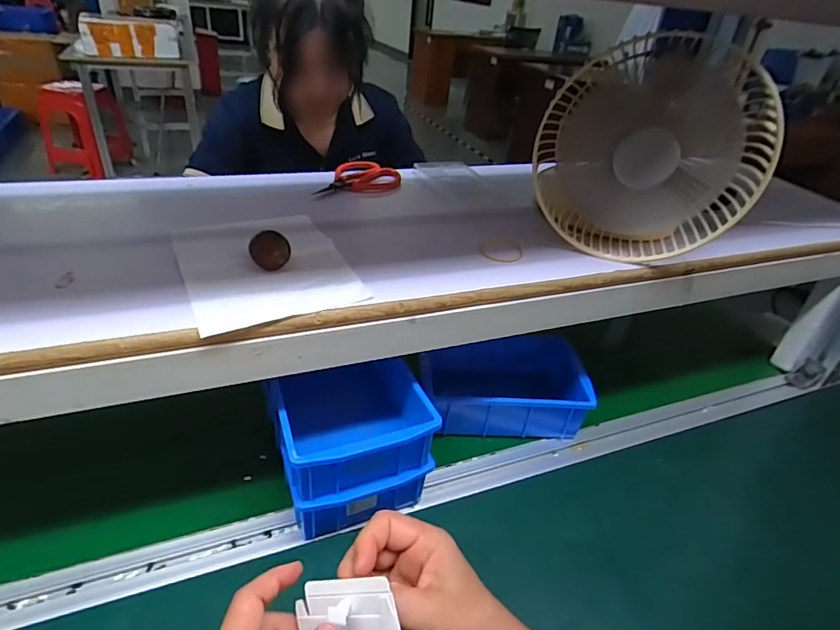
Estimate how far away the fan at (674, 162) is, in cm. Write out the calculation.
Opposite edges: (534, 143), (783, 143)
Physical size ~ 23.9 cm
Apparent size = 783 - 534 = 249 px
Focal length ~ 490 px
Distance = focal length * physical size / apparent size = 490 * 23.9 / 249 = 47.0 cm
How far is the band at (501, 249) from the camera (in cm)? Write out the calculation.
Opposite edges: (479, 251), (523, 251)
Physical size ~ 4.3 cm
Apparent size = 523 - 479 = 44 px
Distance = focal length * physical size / apparent size = 490 * 4.3 / 44 = 47.9 cm
